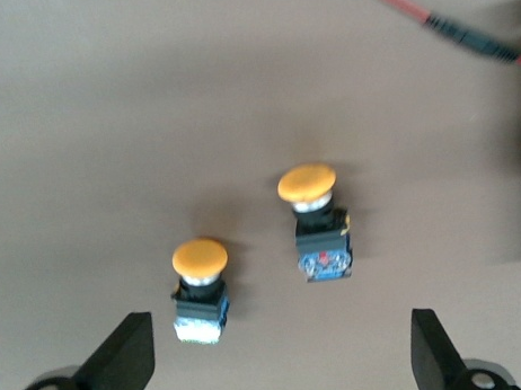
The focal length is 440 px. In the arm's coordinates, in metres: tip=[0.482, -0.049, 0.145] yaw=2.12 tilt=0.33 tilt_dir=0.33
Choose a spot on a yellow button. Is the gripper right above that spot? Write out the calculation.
Yellow button: pixel (307, 183)
Where the gripper would land: (312, 157)
Gap right in the picture ~ -0.002 m
Gap up in the picture ~ -0.008 m
Picture right, in the arm's axes = (cos(yaw), sin(yaw)) = (cos(2.12), sin(2.12)) = (-0.522, 0.853)
Picture up, in the arm's axes = (-sin(yaw), cos(yaw)) = (-0.853, -0.522)
Move = gap right * picture right + gap up * picture up = -0.002 * (-0.522, 0.853) + (-0.008) * (-0.853, -0.522) = (0.008, 0.002) m
Target = tip + move = (0.482, -0.049) + (0.008, 0.002) = (0.490, -0.047) m
Distance to move = sqrt(0.008**2 + 0.002**2) = 0.008 m
Lined up (within 0.02 m)? 0.008 < 0.02, so yes
